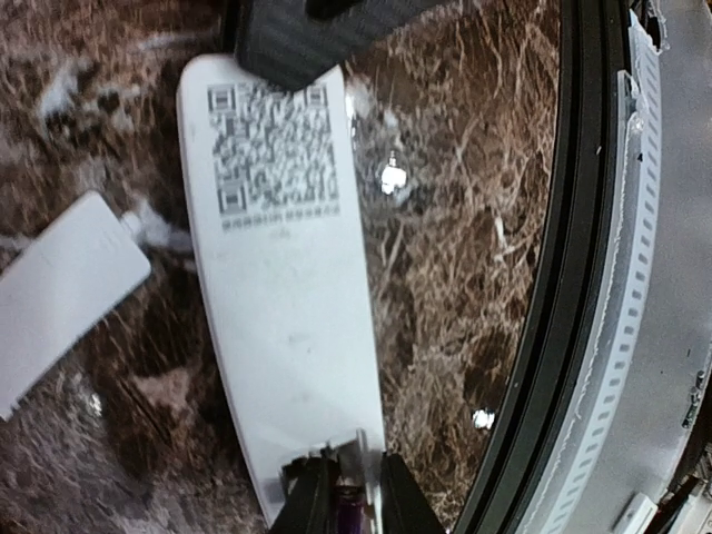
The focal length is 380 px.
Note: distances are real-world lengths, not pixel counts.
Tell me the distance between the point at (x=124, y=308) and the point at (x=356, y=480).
7.3 cm

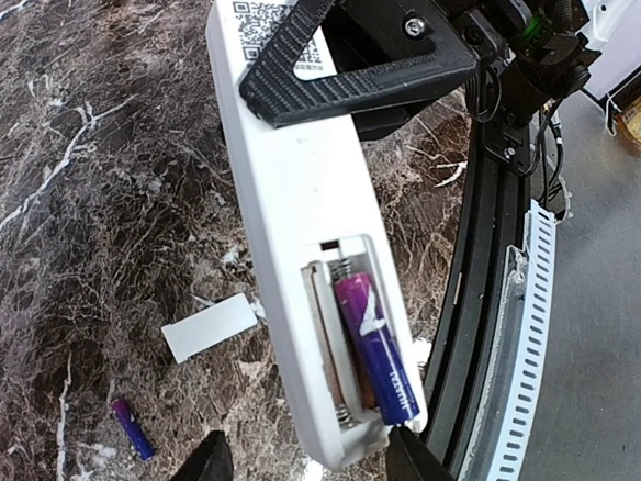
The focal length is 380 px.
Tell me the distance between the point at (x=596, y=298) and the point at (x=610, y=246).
9.2 cm

